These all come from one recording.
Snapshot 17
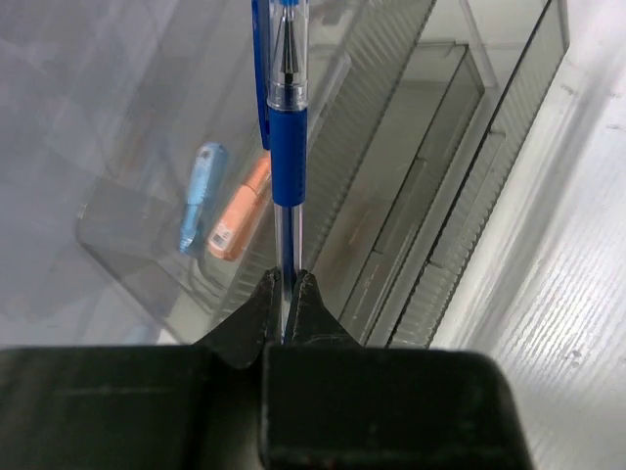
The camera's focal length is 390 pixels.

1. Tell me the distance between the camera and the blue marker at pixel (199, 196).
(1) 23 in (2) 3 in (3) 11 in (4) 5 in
3
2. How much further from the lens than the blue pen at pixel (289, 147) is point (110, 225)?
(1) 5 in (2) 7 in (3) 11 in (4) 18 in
3
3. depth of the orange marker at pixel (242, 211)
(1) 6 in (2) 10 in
2
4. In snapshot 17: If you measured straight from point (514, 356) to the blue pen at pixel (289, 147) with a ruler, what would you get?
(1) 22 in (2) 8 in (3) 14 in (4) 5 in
2
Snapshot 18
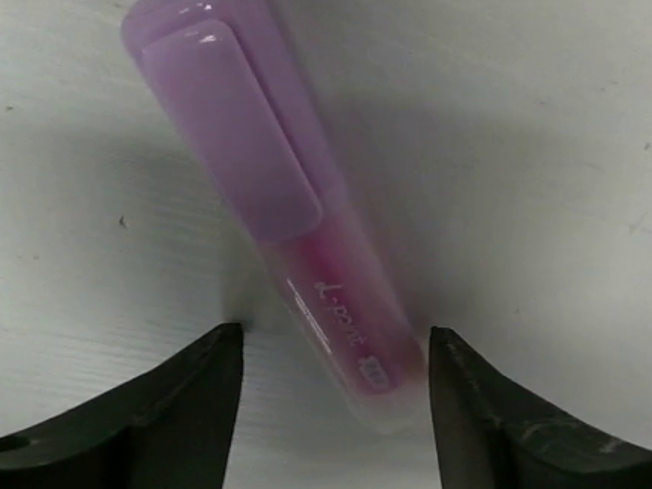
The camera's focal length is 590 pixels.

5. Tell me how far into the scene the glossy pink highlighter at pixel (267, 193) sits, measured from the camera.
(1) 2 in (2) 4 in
2
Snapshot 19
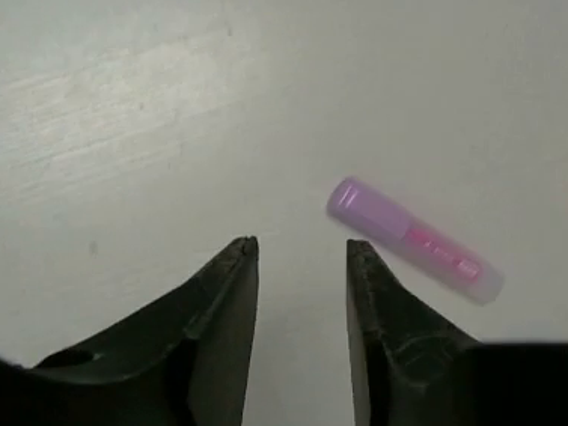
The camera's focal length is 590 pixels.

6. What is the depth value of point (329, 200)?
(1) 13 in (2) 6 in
1
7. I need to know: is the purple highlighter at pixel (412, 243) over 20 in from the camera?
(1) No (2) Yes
1
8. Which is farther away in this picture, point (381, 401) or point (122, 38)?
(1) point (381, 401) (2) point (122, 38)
2
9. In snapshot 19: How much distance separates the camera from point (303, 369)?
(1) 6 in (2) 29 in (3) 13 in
3
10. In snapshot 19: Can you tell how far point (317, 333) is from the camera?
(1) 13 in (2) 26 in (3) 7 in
1
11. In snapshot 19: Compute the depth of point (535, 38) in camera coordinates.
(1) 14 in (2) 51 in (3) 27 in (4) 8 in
1
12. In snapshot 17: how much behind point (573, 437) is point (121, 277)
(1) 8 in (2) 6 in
1
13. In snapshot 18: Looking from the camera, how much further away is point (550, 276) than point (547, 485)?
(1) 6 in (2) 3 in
2
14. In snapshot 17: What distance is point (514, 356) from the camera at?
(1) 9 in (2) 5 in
1
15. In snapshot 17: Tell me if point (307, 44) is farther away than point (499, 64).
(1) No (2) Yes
1
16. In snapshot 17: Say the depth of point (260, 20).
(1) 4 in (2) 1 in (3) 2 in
1
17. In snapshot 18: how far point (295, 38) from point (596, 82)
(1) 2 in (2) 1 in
1
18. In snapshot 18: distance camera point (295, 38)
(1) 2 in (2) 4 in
2
